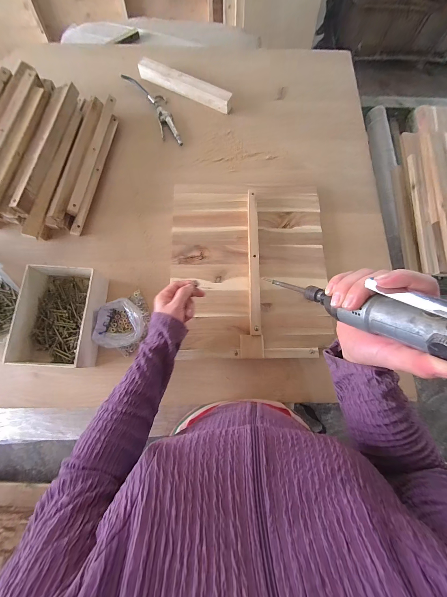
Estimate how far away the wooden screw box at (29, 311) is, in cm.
48.4
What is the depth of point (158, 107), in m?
0.635
